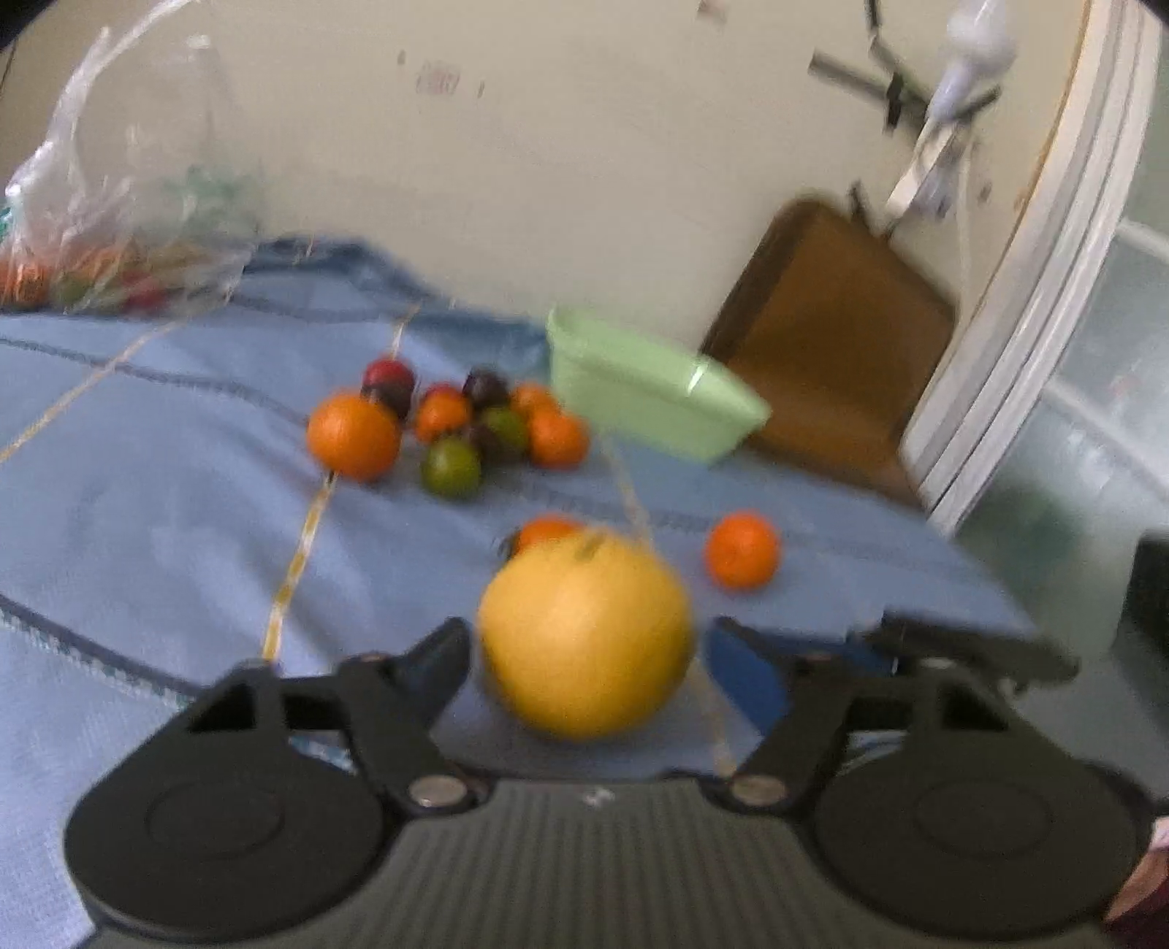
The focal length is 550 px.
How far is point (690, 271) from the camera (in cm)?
51.0
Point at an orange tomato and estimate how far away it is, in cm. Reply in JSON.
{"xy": [557, 436], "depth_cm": 28.5}
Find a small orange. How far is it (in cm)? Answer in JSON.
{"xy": [744, 552], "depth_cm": 25.2}
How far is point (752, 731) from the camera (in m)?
0.189
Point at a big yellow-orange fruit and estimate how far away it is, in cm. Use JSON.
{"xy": [586, 634], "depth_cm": 12.8}
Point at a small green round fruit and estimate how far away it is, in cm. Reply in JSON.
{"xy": [452, 472], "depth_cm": 22.5}
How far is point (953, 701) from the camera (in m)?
0.074
